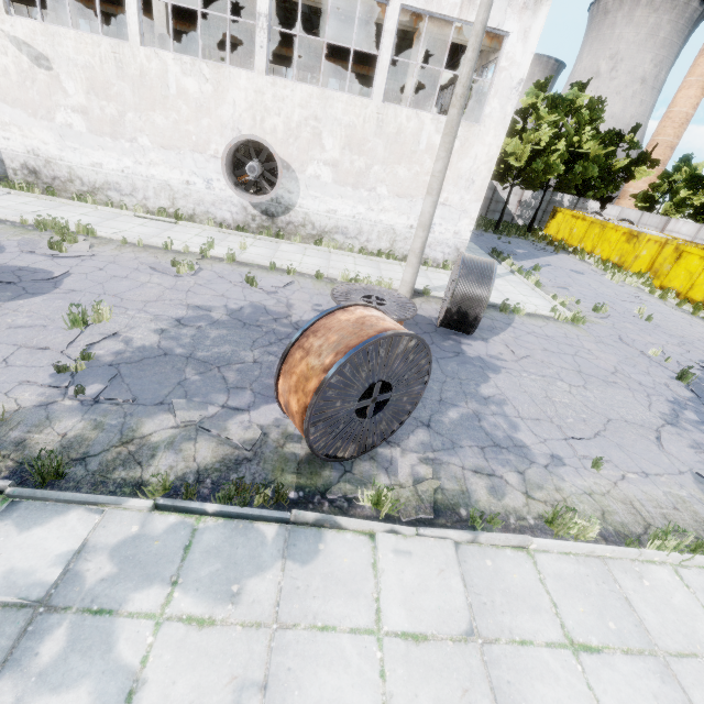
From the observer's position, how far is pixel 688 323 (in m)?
15.4

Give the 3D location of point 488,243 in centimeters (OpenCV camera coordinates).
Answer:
(924, -731, 2375)

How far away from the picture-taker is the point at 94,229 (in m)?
10.9

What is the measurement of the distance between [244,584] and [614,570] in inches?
175

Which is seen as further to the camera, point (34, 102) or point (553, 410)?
point (34, 102)

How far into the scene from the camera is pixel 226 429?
16.8 ft

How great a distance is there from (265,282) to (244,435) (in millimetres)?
6275

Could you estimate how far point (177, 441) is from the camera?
4832mm

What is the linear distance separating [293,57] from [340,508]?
2959 centimetres

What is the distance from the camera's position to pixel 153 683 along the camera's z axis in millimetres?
2777

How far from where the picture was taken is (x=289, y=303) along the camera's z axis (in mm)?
9445

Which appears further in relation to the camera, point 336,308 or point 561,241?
point 561,241

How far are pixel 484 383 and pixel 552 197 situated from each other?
36.6 metres

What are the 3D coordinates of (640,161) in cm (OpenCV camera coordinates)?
(2743, -1813, 3344)

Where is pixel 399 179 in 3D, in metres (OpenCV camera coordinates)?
(1.87, -6.72, 13.75)

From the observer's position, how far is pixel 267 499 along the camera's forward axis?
4184 millimetres

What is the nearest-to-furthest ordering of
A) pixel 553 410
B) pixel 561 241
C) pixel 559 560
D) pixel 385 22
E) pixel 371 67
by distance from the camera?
pixel 559 560 < pixel 553 410 < pixel 385 22 < pixel 371 67 < pixel 561 241

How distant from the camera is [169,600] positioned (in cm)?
327

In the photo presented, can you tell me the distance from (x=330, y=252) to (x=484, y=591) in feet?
41.9

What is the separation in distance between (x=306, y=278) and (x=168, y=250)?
444 cm

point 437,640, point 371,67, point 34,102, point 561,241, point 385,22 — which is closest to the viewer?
point 437,640

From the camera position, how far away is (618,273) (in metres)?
21.7

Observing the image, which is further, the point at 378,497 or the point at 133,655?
the point at 378,497
